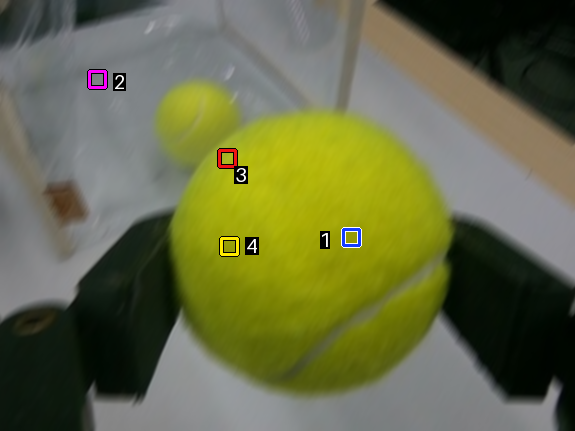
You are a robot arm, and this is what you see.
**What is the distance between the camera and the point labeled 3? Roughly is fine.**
about 81 mm

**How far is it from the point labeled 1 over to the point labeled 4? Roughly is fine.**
about 23 mm

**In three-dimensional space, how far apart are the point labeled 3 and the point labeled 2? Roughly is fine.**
about 366 mm

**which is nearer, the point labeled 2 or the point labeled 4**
the point labeled 4

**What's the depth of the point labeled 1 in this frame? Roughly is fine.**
about 72 mm

